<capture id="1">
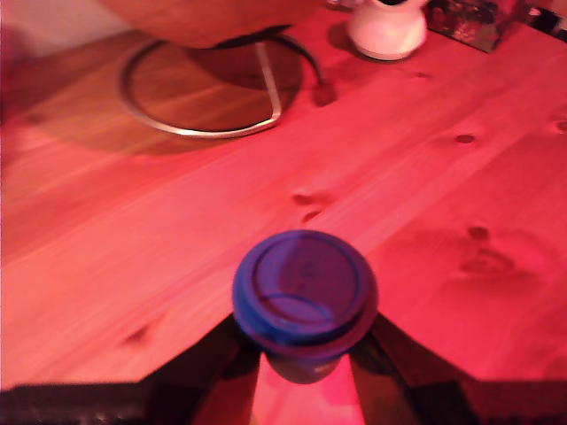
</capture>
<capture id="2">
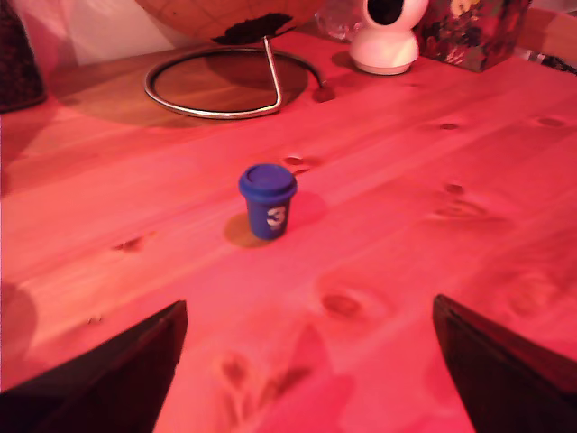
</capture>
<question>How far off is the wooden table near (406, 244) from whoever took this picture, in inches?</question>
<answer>10.4 inches</answer>
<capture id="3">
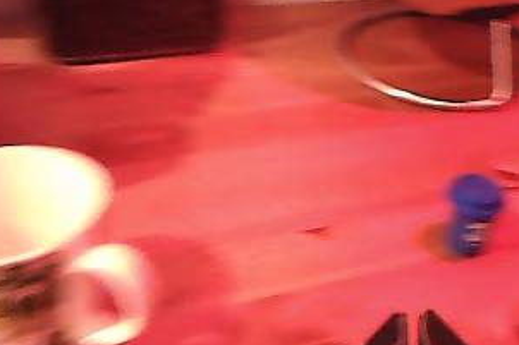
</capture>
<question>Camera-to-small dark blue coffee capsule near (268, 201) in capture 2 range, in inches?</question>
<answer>9.3 inches</answer>
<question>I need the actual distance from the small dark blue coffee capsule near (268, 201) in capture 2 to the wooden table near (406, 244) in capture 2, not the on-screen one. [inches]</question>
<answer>3.8 inches</answer>
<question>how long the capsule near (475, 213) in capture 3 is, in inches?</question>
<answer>1.9 inches</answer>
